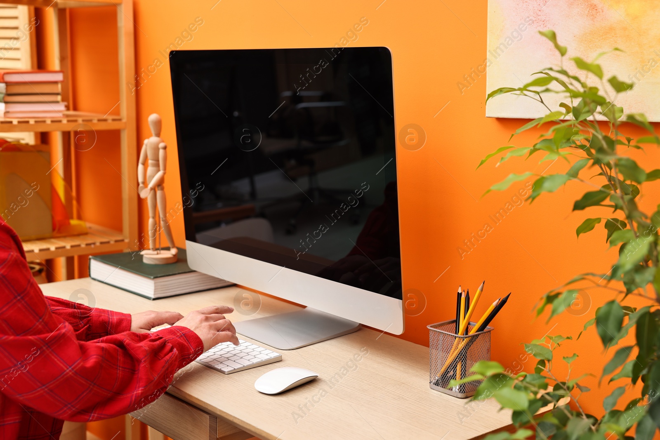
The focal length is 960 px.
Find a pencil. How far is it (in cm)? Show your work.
Location: (486, 323)
Opposite edges: (439, 375), (510, 292)
Size in pixels = sqrt((510 - 439)^2 + (375 - 292)^2) = 109 px
Real size ≈ 16.5 cm
Distance = focal length * real size / size in pixels = 960 * 16.5 / 109 = 145.3 cm
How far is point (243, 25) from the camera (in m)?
1.975
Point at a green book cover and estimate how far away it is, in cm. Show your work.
Location: (142, 267)
Opposite edges: (90, 259), (193, 271)
Size in pixels = sqrt((193 - 90)^2 + (271 - 259)^2) = 104 px
Real size ≈ 21.4 cm
Distance = focal length * real size / size in pixels = 960 * 21.4 / 104 = 197.5 cm
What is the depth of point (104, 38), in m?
2.403
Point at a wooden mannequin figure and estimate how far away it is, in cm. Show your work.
Location: (156, 193)
Opposite edges: (152, 114), (160, 263)
Size in pixels = sqrt((160 - 152)^2 + (263 - 114)^2) = 149 px
Real size ≈ 30.9 cm
Distance = focal length * real size / size in pixels = 960 * 30.9 / 149 = 199.1 cm
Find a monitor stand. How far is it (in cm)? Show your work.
Location: (295, 328)
Opposite edges: (236, 331), (360, 326)
Size in pixels = sqrt((360 - 236)^2 + (331 - 326)^2) = 124 px
Real size ≈ 22.1 cm
Distance = focal length * real size / size in pixels = 960 * 22.1 / 124 = 171.1 cm
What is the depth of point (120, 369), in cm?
140.5
